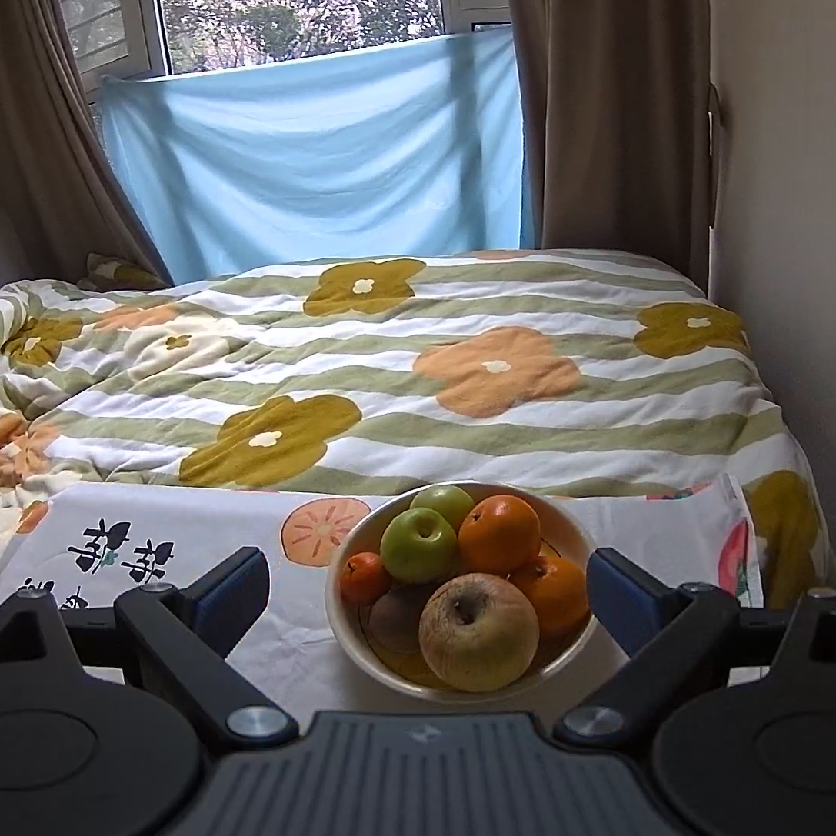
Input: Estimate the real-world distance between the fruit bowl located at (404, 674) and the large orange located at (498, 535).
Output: 11.2 centimetres
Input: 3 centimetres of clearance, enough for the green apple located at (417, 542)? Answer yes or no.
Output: no
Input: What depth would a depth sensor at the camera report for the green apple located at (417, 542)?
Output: 38.0 centimetres
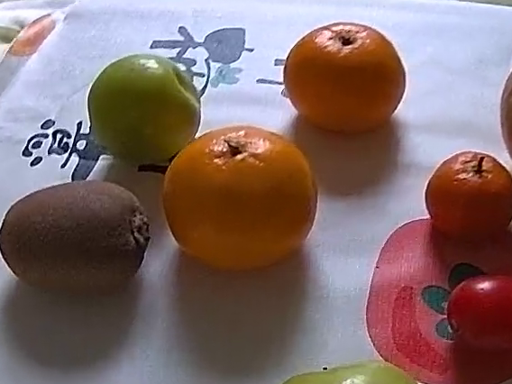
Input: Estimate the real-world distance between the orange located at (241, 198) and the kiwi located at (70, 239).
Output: 7.0 centimetres
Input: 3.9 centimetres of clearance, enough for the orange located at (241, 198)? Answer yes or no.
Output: no
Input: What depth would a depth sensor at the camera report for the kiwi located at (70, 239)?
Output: 25.2 centimetres
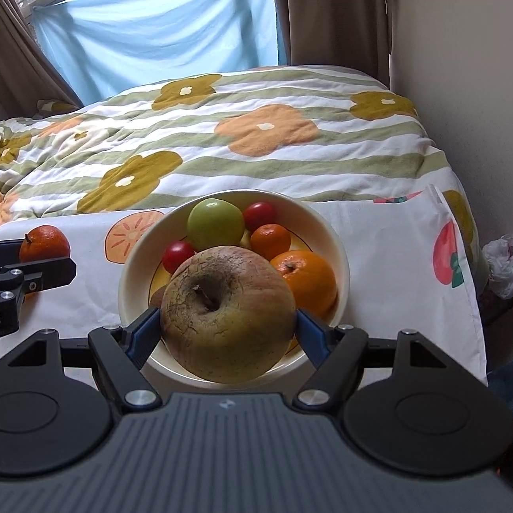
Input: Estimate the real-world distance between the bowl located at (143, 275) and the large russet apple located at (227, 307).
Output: 18.1 centimetres
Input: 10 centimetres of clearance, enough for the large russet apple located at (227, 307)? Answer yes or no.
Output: yes
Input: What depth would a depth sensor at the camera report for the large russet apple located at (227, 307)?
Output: 11.7 centimetres
